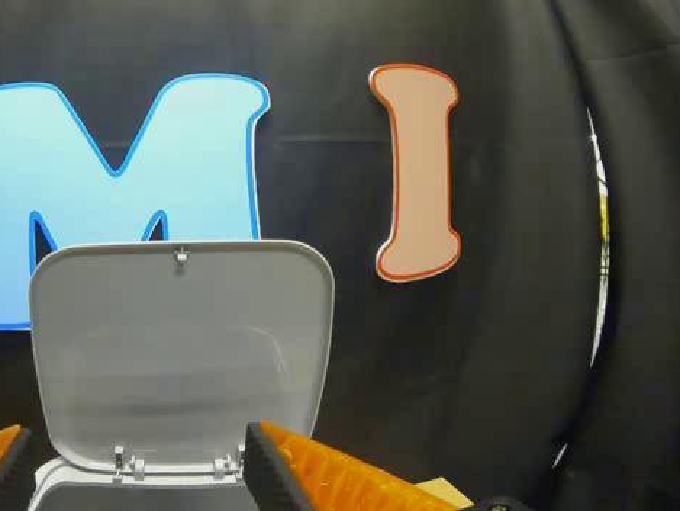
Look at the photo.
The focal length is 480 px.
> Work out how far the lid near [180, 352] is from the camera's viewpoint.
229 mm.
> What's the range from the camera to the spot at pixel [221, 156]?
423 mm.
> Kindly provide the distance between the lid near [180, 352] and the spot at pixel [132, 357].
25 mm.
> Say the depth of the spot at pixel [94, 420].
221 mm.
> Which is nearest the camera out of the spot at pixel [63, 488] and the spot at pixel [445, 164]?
The spot at pixel [63, 488].
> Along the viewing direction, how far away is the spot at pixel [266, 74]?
456 mm.
